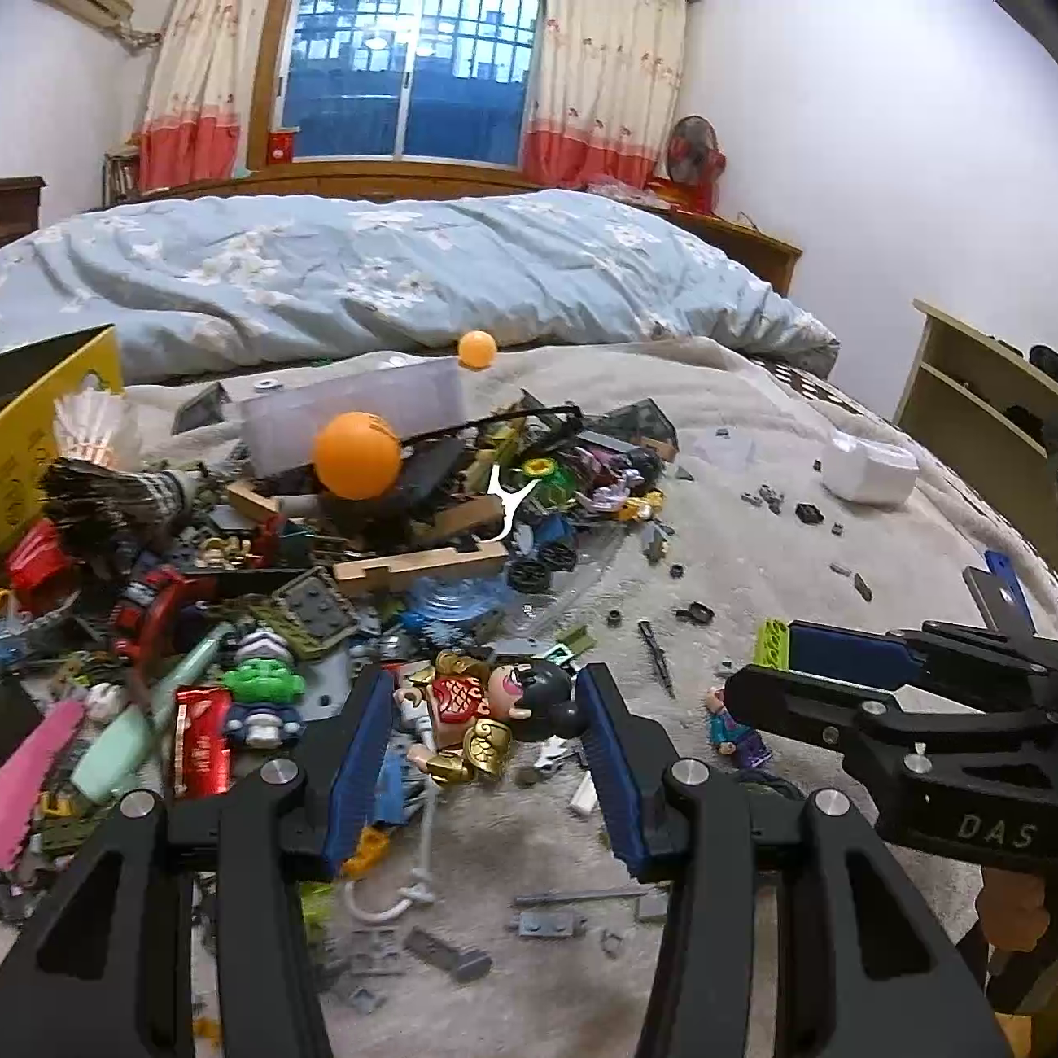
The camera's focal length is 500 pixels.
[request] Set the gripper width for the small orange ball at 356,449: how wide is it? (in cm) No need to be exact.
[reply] It's about 4 cm across.
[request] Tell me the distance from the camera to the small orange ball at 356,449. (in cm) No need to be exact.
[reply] About 20 cm.
